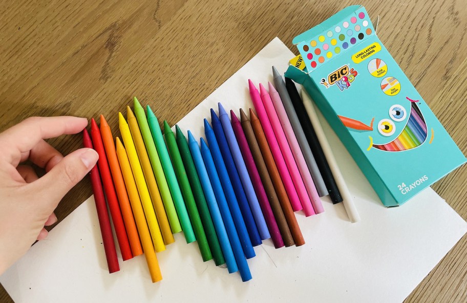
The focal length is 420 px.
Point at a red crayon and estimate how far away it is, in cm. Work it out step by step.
Position in the image: (102, 213)
Endpoints: (85, 128), (114, 271)
Size in pixels = √((114 − 85)² + (271 − 128)²) = 146 px
Actual size ≈ 8.6 cm
Depth = focal length × actual size / size in pixels = 420 × 8.6 / 146 = 24.7 cm
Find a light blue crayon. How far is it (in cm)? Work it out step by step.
Position in the image: (226, 213)
Endpoints: (201, 138), (247, 280)
Size in pixels = √((247 − 201)² + (280 − 138)²) = 149 px
Actual size ≈ 9.0 cm
Depth = focal length × actual size / size in pixels = 420 × 9.0 / 149 = 25.4 cm
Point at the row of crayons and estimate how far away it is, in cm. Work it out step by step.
Position in the image: (214, 180)
Endpoints: (95, 201), (333, 160)
Size in pixels = √((333 − 95)² + (201 − 160)²) = 242 px
Actual size ≈ 14.6 cm
Depth = focal length × actual size / size in pixels = 420 × 14.6 / 242 = 25.3 cm
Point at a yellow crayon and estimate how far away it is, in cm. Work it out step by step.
Position in the image: (139, 213)
Endpoints: (117, 137), (157, 281)
Size in pixels = √((157 − 117)² + (281 − 137)²) = 149 px
Actual size ≈ 8.9 cm
Depth = focal length × actual size / size in pixels = 420 × 8.9 / 149 = 25.1 cm
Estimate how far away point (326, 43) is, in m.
0.25
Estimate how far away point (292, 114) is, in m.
0.26
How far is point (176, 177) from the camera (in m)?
0.26
